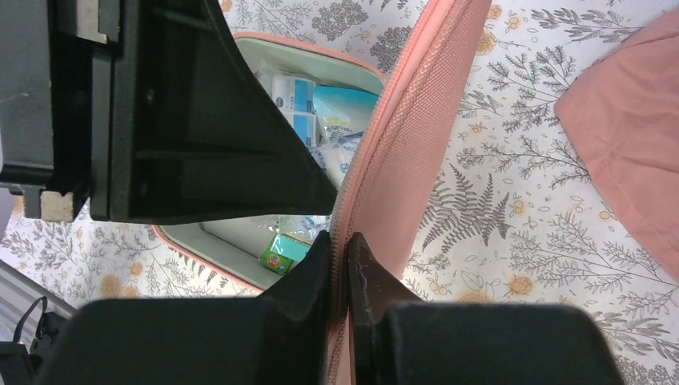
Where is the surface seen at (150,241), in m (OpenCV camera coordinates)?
(-0.277, 0.065, 0.497)

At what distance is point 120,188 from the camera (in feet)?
0.324

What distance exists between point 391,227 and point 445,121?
5.3cm

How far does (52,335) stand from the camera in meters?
0.514

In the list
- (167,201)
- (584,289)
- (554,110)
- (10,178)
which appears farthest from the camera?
(554,110)

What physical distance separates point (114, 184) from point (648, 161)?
1.391 feet

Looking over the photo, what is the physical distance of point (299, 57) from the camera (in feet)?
1.241

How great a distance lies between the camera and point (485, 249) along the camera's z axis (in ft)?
1.211

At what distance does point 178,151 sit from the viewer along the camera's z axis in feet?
0.347

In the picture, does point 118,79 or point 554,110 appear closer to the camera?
point 118,79

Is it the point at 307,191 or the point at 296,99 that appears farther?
the point at 296,99

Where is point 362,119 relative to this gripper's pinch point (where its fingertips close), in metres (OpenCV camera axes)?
(0.023, -0.104, 0.241)

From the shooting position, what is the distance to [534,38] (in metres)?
0.378

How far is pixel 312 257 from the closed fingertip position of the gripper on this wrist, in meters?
0.038

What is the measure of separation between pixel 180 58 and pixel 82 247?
1.880 feet

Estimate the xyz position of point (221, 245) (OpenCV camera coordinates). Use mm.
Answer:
(-153, 61, 437)

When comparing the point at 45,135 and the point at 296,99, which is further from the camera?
the point at 296,99

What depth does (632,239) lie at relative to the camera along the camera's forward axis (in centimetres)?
33.2

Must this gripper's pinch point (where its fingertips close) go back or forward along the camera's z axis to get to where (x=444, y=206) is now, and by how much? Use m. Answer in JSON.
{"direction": "forward", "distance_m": 0.236}

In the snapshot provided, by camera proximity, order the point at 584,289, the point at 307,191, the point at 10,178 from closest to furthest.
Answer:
the point at 10,178 < the point at 307,191 < the point at 584,289

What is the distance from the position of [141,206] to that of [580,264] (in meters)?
0.386

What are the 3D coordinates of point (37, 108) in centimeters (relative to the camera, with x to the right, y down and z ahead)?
(-7.2, -2.1, 8.1)

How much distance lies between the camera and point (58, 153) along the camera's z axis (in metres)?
0.088

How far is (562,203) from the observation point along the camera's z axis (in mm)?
353

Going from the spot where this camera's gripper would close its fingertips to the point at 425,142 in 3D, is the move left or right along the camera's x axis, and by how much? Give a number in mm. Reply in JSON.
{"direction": "right", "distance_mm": 37}

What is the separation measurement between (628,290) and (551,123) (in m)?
0.179

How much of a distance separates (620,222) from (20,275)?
2.761 ft
